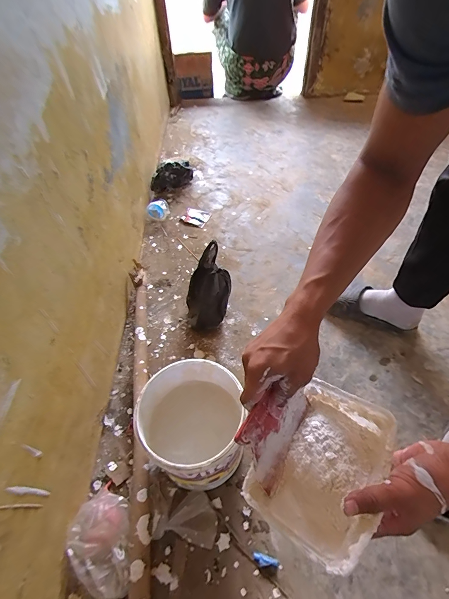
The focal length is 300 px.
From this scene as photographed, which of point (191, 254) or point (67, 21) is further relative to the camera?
point (191, 254)

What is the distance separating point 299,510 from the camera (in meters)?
0.349

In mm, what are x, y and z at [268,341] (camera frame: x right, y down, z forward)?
(49, 48, 343)

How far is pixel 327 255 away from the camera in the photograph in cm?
35.9

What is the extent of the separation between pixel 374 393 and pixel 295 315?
475mm

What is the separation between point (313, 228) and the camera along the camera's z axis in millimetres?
1118

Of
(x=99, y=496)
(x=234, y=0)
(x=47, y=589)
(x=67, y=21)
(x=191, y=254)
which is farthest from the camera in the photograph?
(x=234, y=0)

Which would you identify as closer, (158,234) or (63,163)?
(63,163)

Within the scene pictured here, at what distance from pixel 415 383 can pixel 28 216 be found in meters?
0.831

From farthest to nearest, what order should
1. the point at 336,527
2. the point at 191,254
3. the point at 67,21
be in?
1. the point at 191,254
2. the point at 67,21
3. the point at 336,527

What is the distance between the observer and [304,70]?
74.13 inches

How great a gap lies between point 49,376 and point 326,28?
83.73 inches

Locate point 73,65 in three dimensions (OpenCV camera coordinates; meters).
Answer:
(-0.297, -0.462, 0.601)

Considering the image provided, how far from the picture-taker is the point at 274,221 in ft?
3.675

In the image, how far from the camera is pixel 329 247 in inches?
14.29

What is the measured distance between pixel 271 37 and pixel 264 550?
216.4cm

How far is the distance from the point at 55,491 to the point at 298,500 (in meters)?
0.374

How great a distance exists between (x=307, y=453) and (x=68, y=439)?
40.2 cm

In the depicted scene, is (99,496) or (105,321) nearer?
(99,496)

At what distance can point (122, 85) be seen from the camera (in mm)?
948

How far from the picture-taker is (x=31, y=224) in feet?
1.460

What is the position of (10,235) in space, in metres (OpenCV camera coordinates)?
(-0.279, -0.084, 0.398)

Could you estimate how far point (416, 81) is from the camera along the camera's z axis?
263 mm
